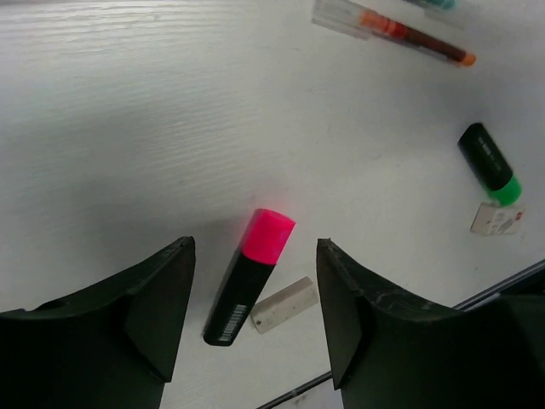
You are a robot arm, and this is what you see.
Estimate how far the grey eraser at pixel x=283, y=305 lies from the pink-capped highlighter at pixel x=249, y=278 in the physical scene. About 48 millimeters.
What's farther from the viewpoint: the point at x=60, y=281 or the grey eraser at pixel x=283, y=305? The grey eraser at pixel x=283, y=305 is the more distant one.
Tell me the distance between the camera and the pink-capped highlighter at pixel x=249, y=278. Around 224 millimeters.
what is distance of the point at x=365, y=15 to the camera The point at x=365, y=15 sits about 198 millimeters away.
